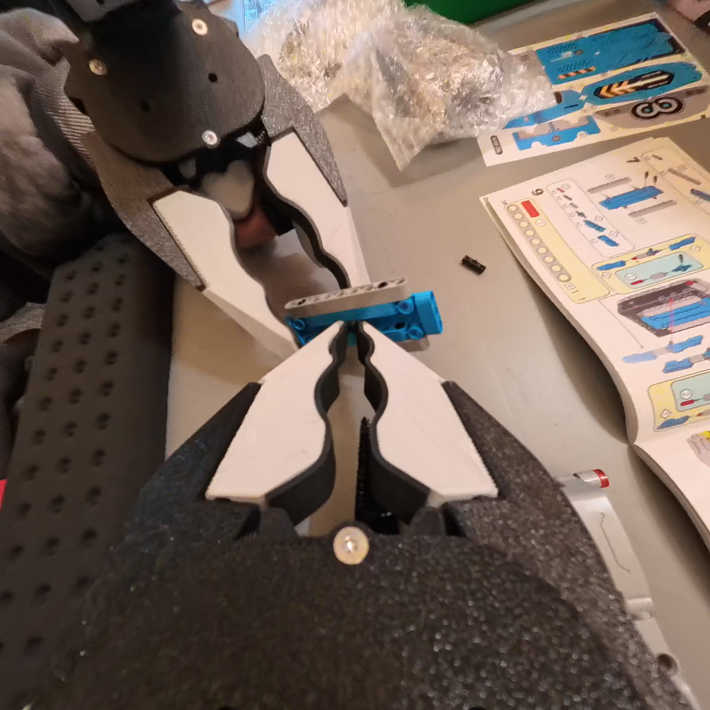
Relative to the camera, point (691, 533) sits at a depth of 5.4 inches.
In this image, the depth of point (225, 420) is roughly 3.2 inches.
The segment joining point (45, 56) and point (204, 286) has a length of 9.8 inches.
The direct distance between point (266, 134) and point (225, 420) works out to 5.4 inches.
